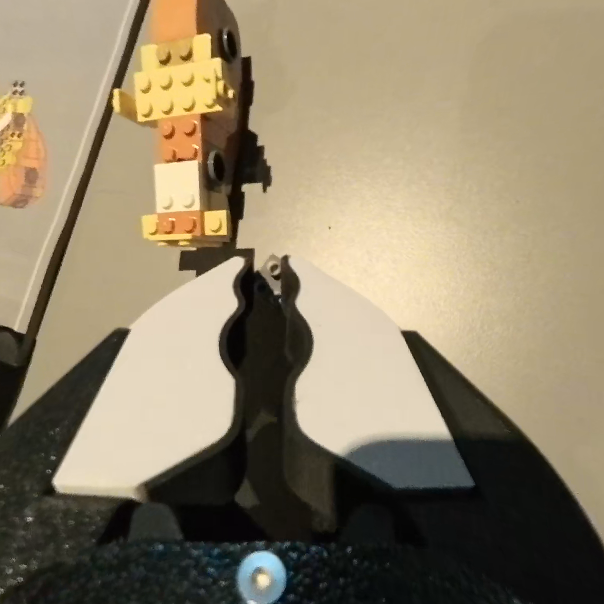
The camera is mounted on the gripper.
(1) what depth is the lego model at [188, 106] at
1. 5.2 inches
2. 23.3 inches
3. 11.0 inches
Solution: 1. 5.2 inches
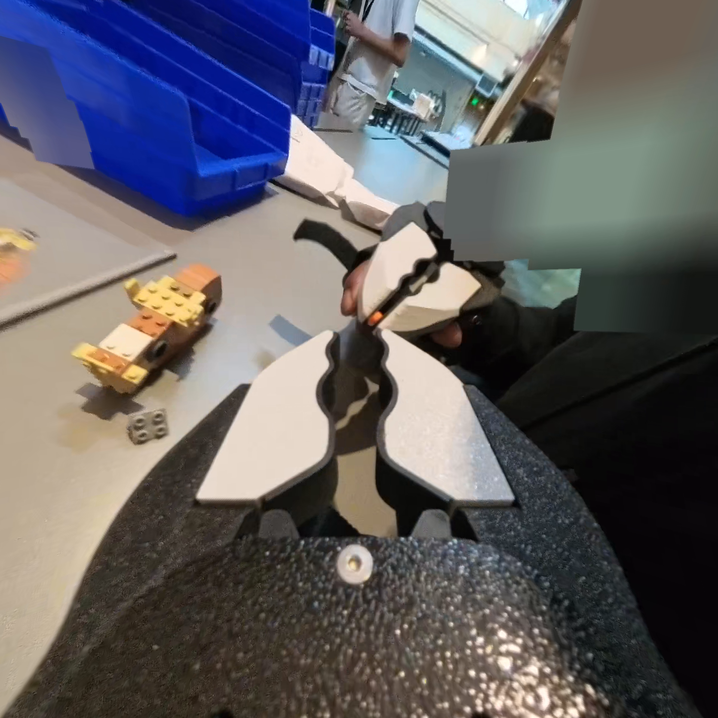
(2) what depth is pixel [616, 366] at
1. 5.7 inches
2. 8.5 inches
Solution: 2. 8.5 inches
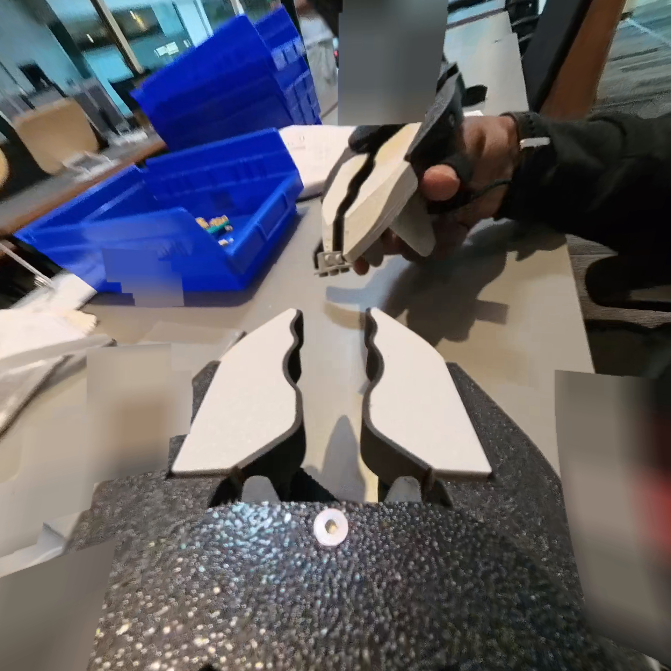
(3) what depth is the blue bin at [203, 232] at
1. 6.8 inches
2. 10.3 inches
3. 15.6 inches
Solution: 2. 10.3 inches
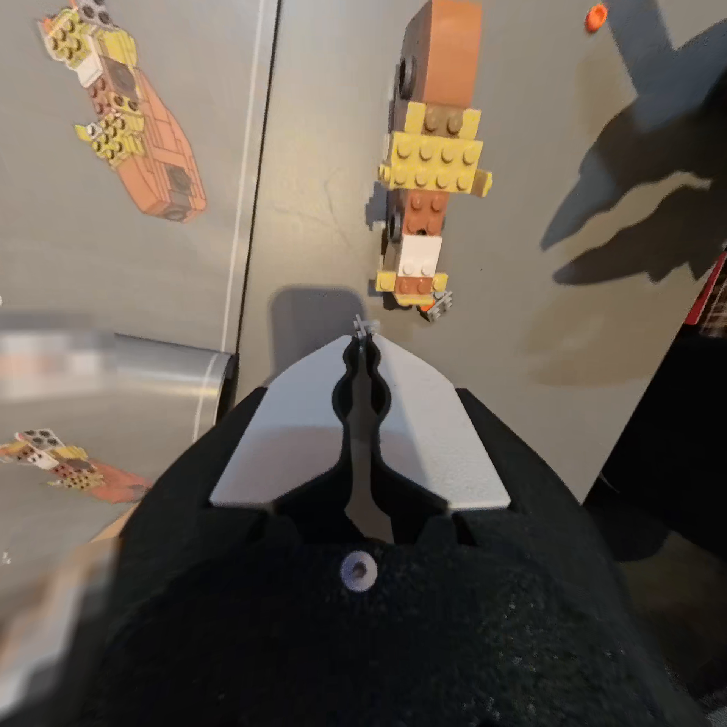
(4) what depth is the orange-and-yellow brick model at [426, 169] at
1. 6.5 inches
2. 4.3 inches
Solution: 2. 4.3 inches
